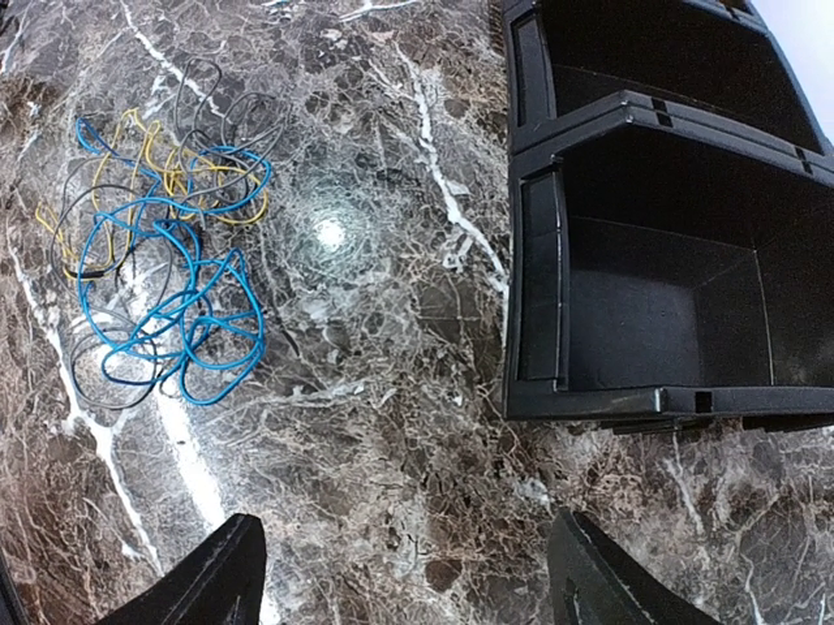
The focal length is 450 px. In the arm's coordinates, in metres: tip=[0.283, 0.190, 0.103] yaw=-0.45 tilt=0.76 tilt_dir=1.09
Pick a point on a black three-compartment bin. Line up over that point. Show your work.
Black three-compartment bin: pixel (673, 305)
Where the gripper would land: (400, 500)
Offset right in the picture ≈ 0.144 m
Offset up in the picture ≈ 0.088 m
Picture right, in the arm's axes = (cos(yaw), sin(yaw)) = (cos(-0.45), sin(-0.45)) = (0.900, -0.435)
Picture up, in the arm's axes = (-sin(yaw), cos(yaw)) = (0.435, 0.900)
Move = offset right · picture right + offset up · picture up = 0.144 · (0.900, -0.435) + 0.088 · (0.435, 0.900) = (0.168, 0.017) m
Goal = tip + move = (0.283, 0.190) + (0.168, 0.017) = (0.451, 0.207) m
Length of the move = √(0.168² + 0.017²) = 0.169 m
Already lined up (within 0.02 m)? 0.169 ≥ 0.02, so no
